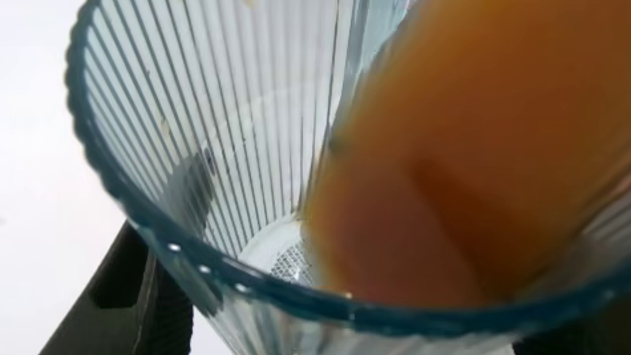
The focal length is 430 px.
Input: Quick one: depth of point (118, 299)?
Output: 7.7 cm
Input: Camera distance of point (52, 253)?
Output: 34.4 cm
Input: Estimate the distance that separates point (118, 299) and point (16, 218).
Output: 30.2 cm
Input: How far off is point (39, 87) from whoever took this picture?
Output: 25.0 cm
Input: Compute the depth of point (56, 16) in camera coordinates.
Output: 22.5 cm
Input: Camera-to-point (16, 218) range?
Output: 31.2 cm
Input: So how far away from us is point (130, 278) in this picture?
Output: 8.0 cm
